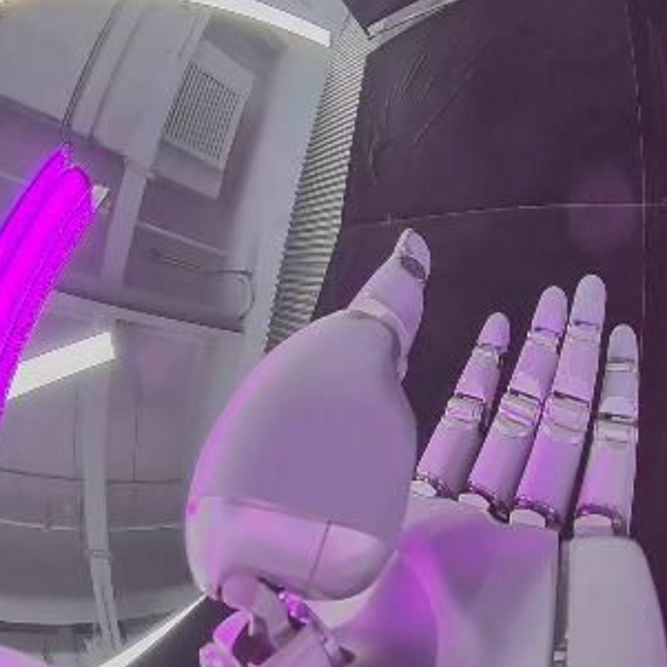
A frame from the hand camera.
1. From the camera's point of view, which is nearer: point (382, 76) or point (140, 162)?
point (382, 76)
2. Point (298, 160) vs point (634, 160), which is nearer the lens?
point (634, 160)
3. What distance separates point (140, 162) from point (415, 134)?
~165.9 centimetres
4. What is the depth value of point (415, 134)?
~90.3 centimetres
